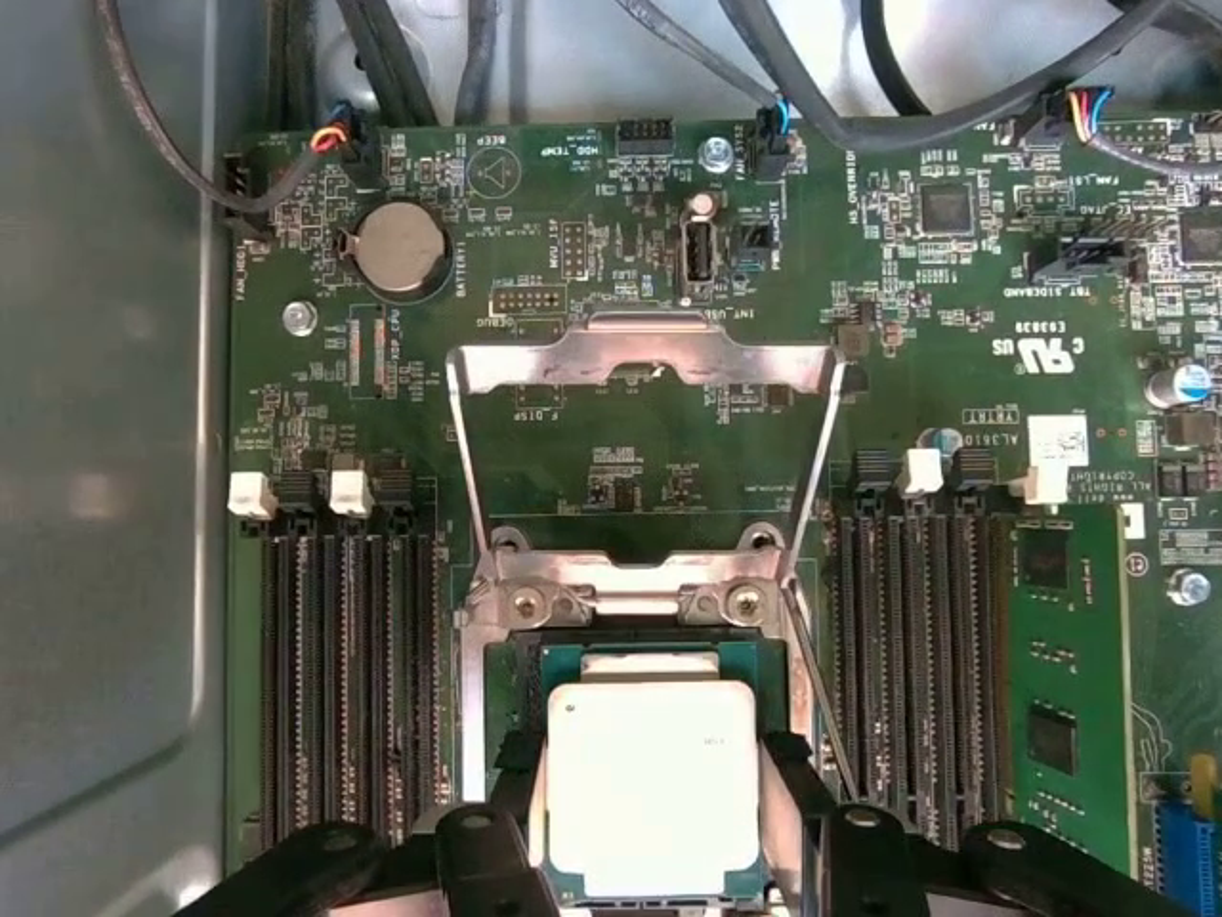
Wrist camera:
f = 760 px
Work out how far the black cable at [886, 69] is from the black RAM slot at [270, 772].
0.211 meters

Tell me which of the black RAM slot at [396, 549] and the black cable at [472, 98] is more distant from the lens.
the black cable

